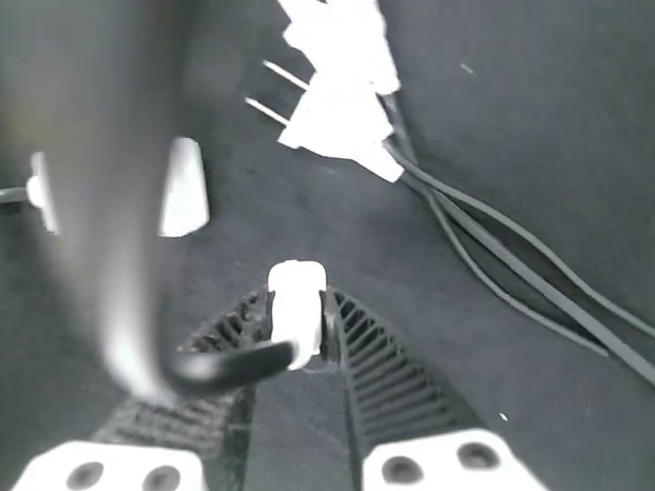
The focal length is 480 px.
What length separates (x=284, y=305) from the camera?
0.122 m

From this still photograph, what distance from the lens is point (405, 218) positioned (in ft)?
0.552

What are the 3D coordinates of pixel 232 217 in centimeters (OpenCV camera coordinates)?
(-3.3, -1.0, 16.7)

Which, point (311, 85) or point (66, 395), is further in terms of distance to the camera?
point (66, 395)

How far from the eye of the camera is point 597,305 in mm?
178

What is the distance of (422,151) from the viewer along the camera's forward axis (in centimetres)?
16.2

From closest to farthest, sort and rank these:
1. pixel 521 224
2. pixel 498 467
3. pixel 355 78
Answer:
pixel 498 467 → pixel 355 78 → pixel 521 224

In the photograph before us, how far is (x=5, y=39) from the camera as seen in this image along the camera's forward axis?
150 mm

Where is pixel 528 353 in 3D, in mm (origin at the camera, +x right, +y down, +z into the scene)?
(76, 41, 184)

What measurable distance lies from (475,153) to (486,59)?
0.030 meters

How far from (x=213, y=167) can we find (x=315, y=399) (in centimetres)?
9.6

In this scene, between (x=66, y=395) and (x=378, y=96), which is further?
(x=66, y=395)

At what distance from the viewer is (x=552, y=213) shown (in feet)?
0.554

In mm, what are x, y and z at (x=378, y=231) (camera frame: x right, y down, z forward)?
(18, -5, 169)

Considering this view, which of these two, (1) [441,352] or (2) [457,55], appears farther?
(1) [441,352]

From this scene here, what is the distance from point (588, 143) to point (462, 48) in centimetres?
5.3

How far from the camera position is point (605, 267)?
0.175 m

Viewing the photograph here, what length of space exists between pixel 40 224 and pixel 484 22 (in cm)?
16.4

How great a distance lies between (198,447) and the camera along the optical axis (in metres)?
0.079

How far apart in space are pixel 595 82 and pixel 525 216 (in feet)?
0.157

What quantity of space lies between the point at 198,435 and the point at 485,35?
14.1 cm

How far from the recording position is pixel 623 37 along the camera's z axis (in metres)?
0.153

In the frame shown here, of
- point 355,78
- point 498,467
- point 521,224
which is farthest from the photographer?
point 521,224
